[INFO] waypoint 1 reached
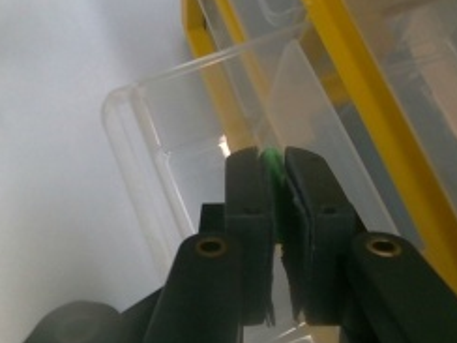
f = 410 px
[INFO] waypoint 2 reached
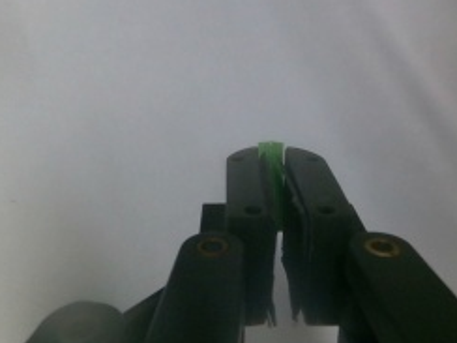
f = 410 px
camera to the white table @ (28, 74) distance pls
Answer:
~18.6 centimeters
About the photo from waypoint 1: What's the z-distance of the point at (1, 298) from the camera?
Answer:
~30.5 centimeters
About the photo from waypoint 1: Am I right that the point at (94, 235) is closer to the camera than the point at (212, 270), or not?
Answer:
no
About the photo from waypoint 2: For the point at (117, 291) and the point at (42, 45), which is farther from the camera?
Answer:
the point at (42, 45)
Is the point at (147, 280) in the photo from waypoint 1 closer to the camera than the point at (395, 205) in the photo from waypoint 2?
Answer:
no
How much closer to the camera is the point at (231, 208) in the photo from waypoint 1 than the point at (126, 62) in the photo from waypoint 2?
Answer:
9.9 centimeters
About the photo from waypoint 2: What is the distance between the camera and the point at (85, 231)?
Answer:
~16.3 centimeters
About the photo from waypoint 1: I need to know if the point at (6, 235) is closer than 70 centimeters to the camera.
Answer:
yes
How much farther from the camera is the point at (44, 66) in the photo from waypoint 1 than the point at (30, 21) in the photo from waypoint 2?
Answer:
16.0 centimeters
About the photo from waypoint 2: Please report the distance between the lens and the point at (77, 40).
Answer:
~18.7 centimeters
